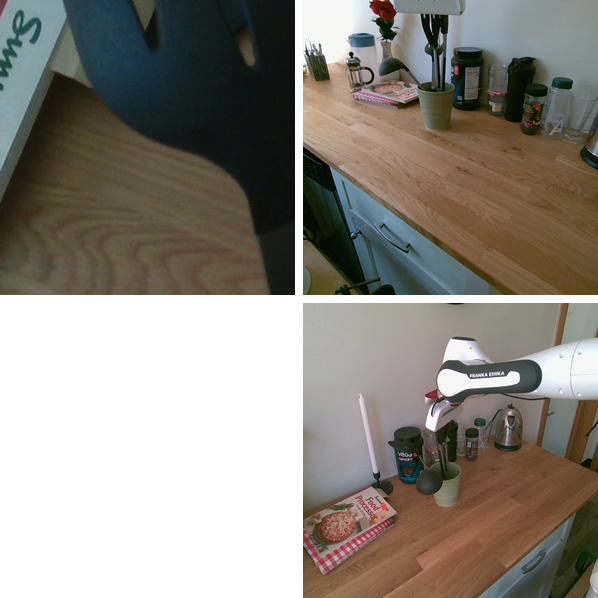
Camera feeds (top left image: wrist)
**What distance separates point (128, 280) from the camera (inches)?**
The camera is 15.1 inches from point (128, 280).

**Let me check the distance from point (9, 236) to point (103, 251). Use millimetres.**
Estimated: 42 millimetres.

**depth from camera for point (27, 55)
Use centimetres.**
38.7 centimetres or so.

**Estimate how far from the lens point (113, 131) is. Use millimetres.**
Depth: 407 millimetres.

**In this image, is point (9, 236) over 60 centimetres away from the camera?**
Nope.

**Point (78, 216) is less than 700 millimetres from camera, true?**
Yep.

